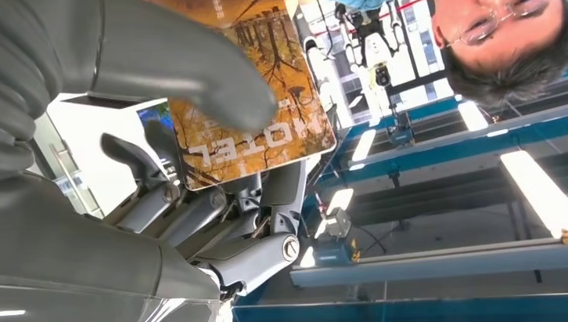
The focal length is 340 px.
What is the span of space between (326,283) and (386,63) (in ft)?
9.660

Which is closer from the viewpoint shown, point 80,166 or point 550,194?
point 550,194

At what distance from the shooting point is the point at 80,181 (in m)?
3.024

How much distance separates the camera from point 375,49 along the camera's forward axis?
428.6 cm

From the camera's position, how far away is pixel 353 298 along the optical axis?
2.382 meters

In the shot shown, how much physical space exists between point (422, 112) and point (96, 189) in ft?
14.699

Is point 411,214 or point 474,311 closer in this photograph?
point 474,311

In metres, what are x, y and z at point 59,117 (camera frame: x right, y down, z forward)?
(-2.073, -0.399, 3.008)

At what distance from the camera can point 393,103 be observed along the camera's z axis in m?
5.143

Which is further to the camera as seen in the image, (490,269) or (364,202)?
(364,202)

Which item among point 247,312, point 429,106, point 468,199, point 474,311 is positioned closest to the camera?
point 474,311

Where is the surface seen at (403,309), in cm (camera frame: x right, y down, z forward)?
(75.1, 93.6, 212.1)

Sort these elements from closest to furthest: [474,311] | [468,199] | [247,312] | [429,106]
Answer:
[474,311], [247,312], [468,199], [429,106]

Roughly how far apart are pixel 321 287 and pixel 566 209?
167.6 centimetres

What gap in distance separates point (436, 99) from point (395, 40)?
4.459 feet

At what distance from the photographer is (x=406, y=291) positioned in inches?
91.89

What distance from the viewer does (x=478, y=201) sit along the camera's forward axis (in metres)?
3.236

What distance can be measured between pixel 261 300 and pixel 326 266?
2.045 feet

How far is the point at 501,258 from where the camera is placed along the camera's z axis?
2066 millimetres

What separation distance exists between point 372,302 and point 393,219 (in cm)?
154.2

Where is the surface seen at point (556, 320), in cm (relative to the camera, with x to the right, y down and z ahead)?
(141.1, 83.0, 177.6)

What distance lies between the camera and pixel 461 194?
131.77 inches

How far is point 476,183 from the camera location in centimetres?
333.7
